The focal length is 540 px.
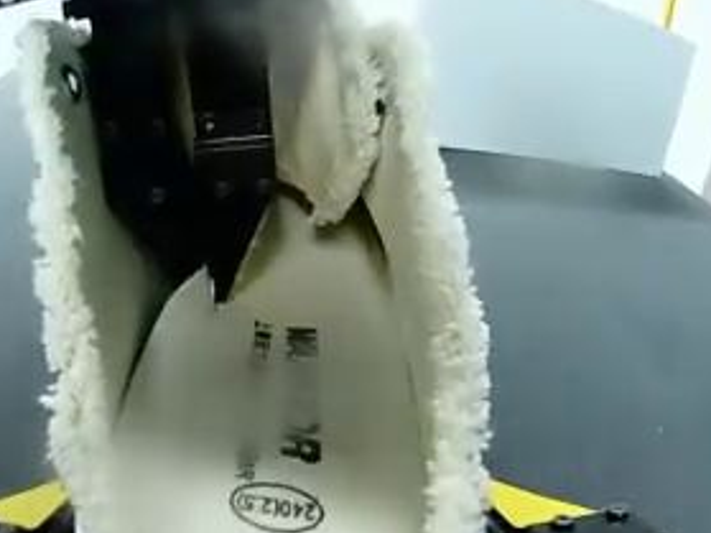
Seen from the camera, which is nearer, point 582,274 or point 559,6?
point 582,274

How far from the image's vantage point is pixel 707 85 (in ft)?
5.420

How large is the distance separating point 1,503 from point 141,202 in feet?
0.266

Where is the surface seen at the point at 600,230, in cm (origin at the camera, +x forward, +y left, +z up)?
(31.1, -15.4, 2.4)

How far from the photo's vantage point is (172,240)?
0.135m

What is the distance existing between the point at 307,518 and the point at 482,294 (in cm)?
15.0

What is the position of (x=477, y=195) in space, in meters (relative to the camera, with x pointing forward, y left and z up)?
(0.323, -0.076, 0.044)

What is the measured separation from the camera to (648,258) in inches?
11.49

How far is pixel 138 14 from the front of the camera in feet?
0.358

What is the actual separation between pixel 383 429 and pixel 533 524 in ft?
0.129

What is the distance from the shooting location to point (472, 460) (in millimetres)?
85

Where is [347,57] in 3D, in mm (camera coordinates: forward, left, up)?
(128, 1, 52)

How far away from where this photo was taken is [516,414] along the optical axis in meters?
0.163

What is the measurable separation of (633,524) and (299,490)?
63 millimetres

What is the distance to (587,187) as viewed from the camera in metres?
0.379

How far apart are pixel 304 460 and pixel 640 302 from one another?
0.691 feet

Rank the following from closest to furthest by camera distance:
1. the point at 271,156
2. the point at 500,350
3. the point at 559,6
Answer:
the point at 271,156 < the point at 500,350 < the point at 559,6

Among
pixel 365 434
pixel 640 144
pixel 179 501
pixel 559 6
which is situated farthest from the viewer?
pixel 640 144

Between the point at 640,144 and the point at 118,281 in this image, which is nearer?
the point at 118,281

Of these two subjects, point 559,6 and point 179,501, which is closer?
point 179,501

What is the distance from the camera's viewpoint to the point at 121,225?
127mm

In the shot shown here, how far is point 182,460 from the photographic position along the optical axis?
3.77 inches

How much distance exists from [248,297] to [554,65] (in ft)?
1.115
